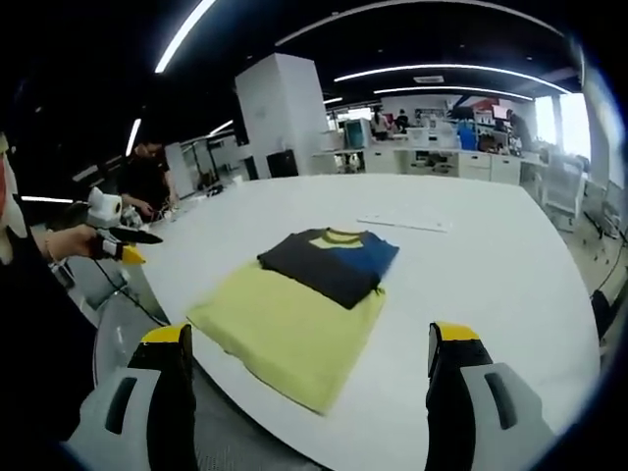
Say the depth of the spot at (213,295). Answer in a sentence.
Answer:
The spot at (213,295) sits 44.4 centimetres from the camera.
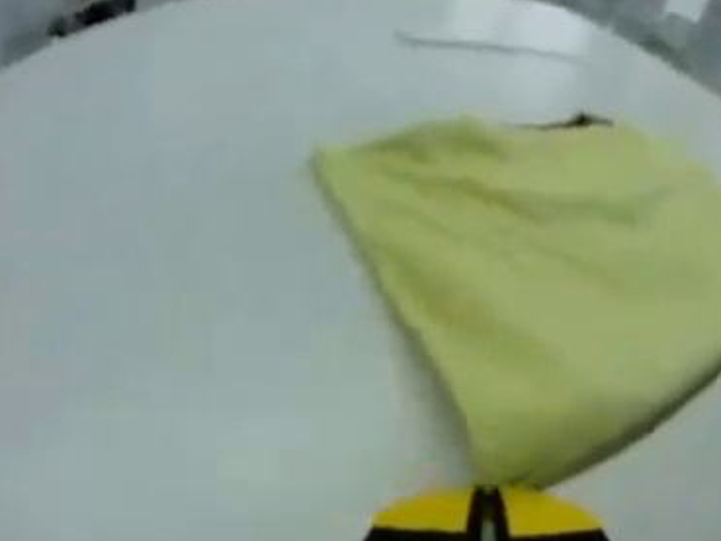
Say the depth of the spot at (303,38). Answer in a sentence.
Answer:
The spot at (303,38) sits 44.5 centimetres from the camera.
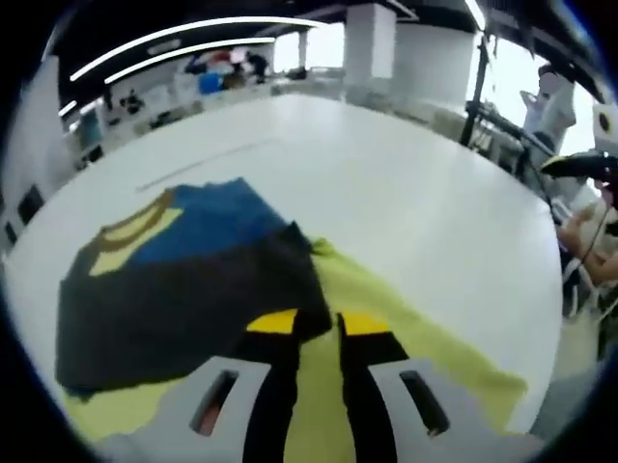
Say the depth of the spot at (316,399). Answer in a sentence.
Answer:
The spot at (316,399) sits 8.8 centimetres from the camera.
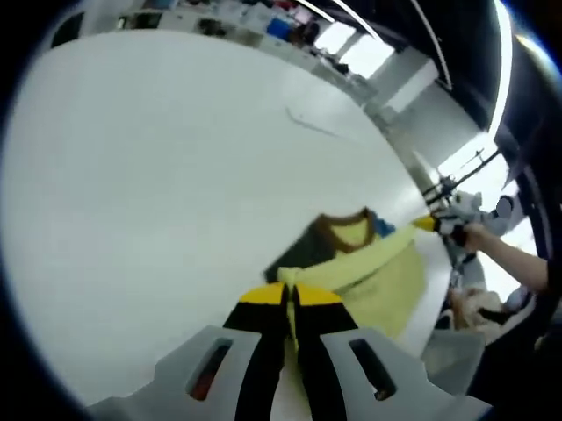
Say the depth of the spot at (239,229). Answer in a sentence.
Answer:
The spot at (239,229) sits 18.0 centimetres from the camera.
